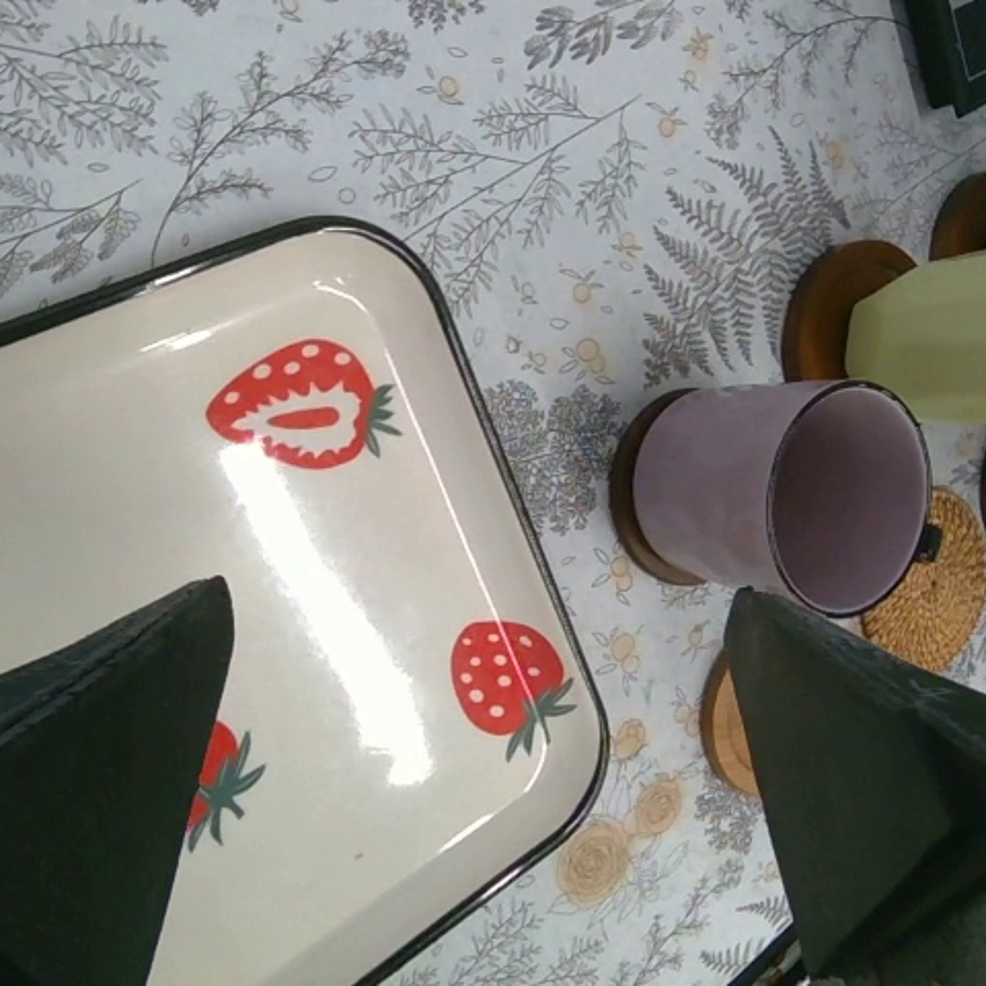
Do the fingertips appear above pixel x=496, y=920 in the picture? Yes
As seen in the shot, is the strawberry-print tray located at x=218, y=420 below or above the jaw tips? Above
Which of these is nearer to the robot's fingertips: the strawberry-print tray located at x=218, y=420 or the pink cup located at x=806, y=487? The strawberry-print tray
